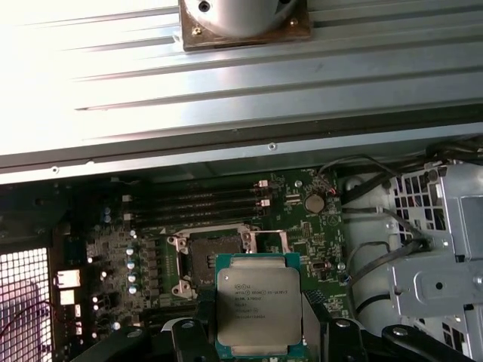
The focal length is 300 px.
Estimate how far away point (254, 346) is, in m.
0.15
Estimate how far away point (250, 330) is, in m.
0.15
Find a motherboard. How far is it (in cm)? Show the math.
Position in the image: (146, 239)
Endpoints: (67, 263), (343, 235)
Size in pixels = √((343 - 67)² + (263 - 235)²) = 277 px
Physical size ≈ 29.8 cm
Distance from the camera = focal length · physical size / size in pixels = 300 · 29.8 / 277 = 32.3 cm
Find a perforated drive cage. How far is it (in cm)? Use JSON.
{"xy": [26, 341], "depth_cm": 26.6}
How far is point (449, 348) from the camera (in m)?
0.09
